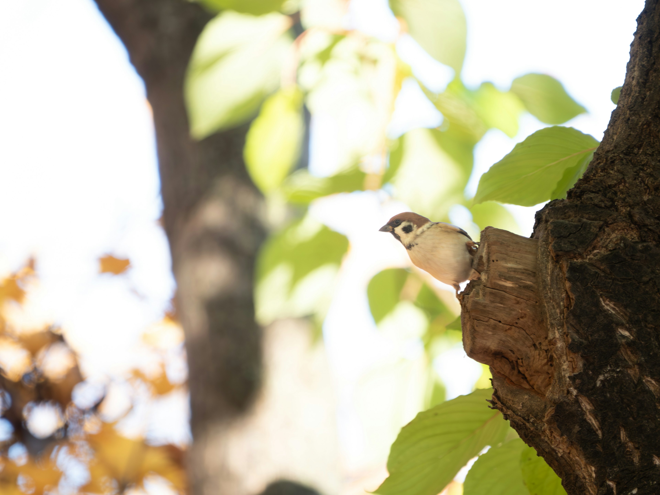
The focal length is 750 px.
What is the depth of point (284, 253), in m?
0.713
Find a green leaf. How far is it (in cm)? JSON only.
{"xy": [536, 167], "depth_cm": 53.6}
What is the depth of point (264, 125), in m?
0.711
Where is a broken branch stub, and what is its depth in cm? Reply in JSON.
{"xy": [507, 313], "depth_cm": 46.4}
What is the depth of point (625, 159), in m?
0.475
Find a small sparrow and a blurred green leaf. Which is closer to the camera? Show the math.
Small sparrow: at (435, 247), depth ~ 56.7 cm
Blurred green leaf: at (234, 70), depth ~ 70.3 cm
Comparison: 56.7 < 70.3
Answer: small sparrow
